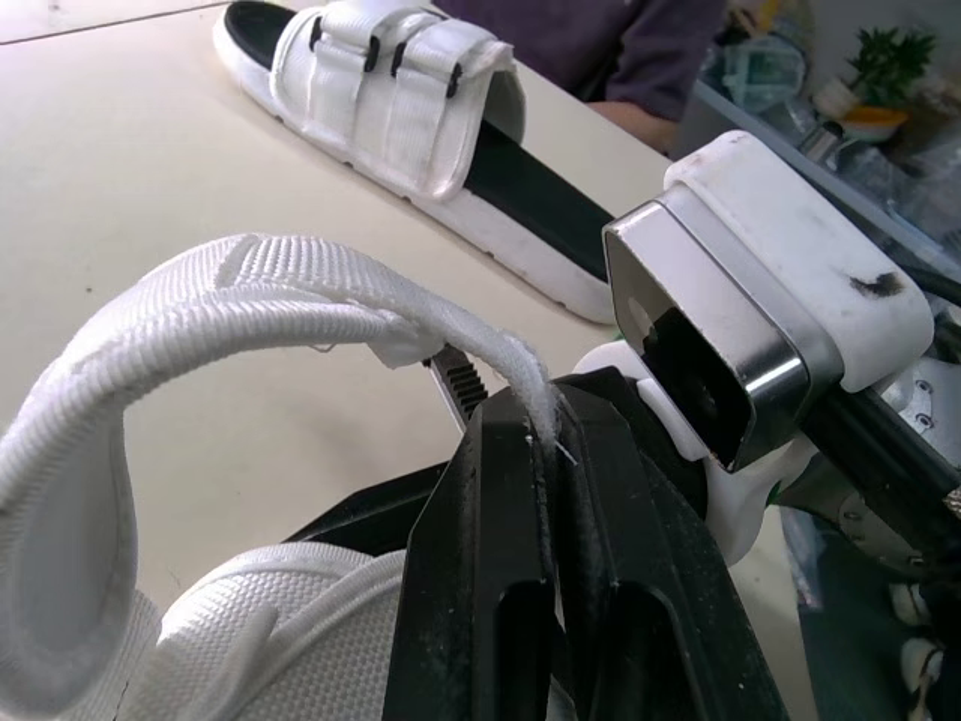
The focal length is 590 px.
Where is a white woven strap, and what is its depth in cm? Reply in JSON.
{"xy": [365, 71], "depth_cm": 27.2}
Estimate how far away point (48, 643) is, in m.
0.068
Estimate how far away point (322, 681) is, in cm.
8.8
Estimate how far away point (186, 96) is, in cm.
28.8
